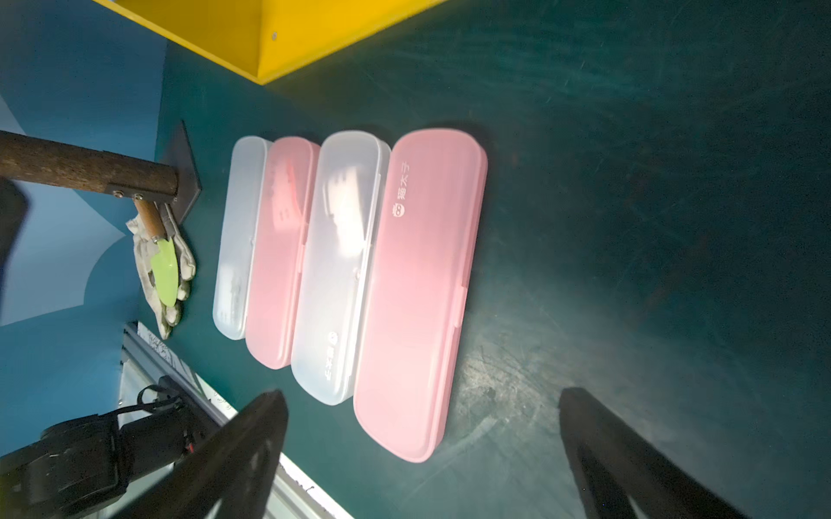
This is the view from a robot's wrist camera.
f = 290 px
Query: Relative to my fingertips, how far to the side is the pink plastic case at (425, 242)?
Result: Right by 0.006 metres.
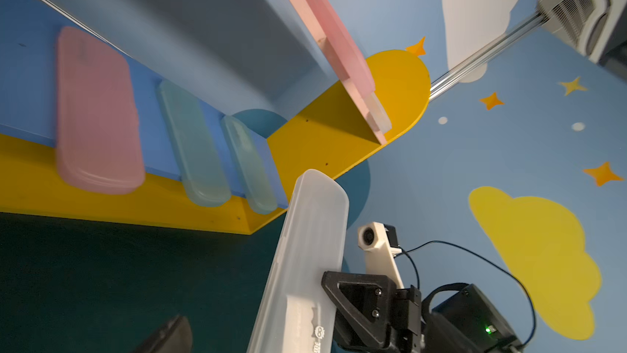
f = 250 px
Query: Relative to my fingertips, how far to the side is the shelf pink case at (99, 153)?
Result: Left by 0.213 metres.
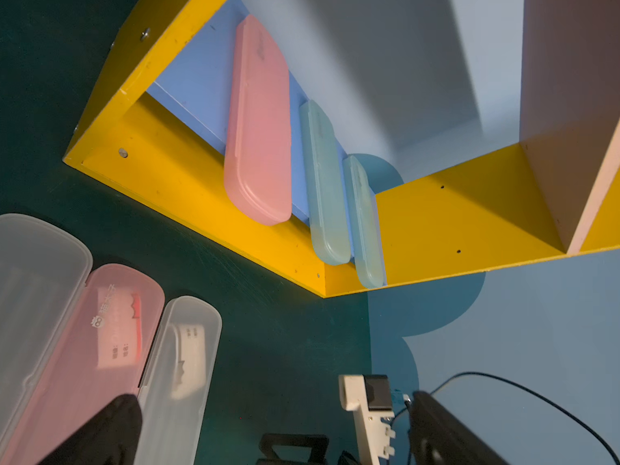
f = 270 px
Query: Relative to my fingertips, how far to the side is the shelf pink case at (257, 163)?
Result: Left by 0.015 metres.
